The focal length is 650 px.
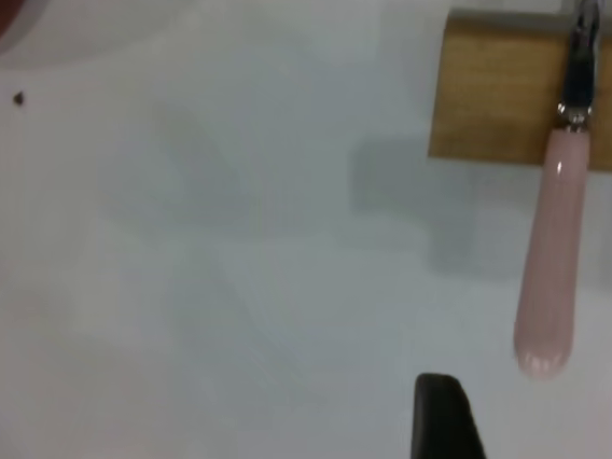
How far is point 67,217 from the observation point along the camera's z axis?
0.236m

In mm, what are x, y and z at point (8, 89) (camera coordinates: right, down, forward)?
(-99, -47, 222)

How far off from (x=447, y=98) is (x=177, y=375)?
0.492 feet

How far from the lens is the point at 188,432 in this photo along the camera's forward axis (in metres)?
0.266

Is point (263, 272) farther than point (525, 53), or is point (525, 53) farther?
point (263, 272)

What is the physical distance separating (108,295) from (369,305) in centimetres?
9.8

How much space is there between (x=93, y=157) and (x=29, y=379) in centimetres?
10.4

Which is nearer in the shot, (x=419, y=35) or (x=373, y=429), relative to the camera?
(x=419, y=35)

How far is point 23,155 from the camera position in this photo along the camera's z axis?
23.0 cm

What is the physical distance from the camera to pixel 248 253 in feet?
0.742

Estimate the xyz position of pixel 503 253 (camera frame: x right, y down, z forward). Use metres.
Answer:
(0.063, 0.008, 0.210)

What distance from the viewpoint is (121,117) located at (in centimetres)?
21.7

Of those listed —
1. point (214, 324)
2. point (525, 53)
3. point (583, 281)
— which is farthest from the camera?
point (214, 324)

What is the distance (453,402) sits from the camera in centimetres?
10.9

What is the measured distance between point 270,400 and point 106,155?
109 mm

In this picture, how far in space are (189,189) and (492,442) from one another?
0.464ft

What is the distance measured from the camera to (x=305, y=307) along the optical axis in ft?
0.754

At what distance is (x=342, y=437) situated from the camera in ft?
0.825

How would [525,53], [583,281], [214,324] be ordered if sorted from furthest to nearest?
[214,324], [583,281], [525,53]

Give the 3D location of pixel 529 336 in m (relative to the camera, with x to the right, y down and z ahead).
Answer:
(0.055, 0.026, 0.161)

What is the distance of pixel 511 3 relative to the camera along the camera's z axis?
177 mm

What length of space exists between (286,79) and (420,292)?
8.2cm

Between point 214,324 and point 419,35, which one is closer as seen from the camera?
point 419,35
